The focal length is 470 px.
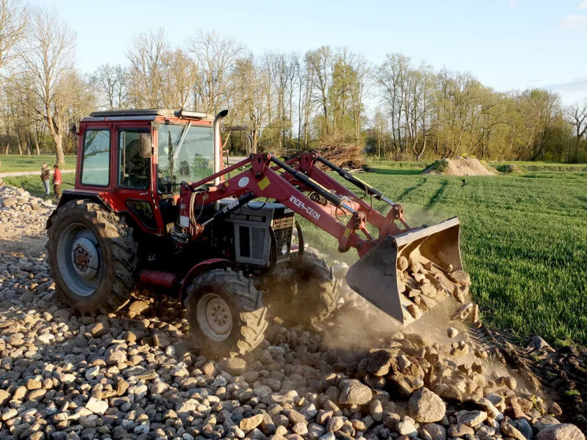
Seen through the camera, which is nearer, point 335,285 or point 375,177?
point 335,285

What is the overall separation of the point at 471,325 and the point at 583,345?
1.40 m

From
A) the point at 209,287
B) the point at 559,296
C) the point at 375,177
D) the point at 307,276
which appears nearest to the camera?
the point at 209,287

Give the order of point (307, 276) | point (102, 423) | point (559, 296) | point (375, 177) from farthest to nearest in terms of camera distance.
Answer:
point (375, 177), point (559, 296), point (307, 276), point (102, 423)

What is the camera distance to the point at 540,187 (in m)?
30.8

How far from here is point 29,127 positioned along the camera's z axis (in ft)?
163

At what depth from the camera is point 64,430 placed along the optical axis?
3.97m

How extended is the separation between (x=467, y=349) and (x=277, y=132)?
36.7 metres

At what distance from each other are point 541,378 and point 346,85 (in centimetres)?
5106

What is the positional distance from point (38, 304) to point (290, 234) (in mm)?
3811

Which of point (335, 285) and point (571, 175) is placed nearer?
point (335, 285)

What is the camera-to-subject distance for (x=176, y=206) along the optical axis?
6367 millimetres

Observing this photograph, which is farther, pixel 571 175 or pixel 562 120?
pixel 562 120

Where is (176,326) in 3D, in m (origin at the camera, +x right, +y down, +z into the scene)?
(-1.54, 1.40, 6.18)

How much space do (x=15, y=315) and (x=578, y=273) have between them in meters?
9.66

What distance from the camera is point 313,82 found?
180 feet

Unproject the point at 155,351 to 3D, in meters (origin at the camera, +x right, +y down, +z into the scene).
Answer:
(-1.62, 1.55, 5.52)

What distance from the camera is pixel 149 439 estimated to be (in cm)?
389

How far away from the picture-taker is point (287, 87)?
184 feet

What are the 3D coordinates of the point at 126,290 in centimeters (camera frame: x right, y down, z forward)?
(-217, 91, 609)

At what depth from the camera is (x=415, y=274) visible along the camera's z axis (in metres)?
5.16

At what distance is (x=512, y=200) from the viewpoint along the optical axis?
73.8ft

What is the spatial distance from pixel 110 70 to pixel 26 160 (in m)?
32.8
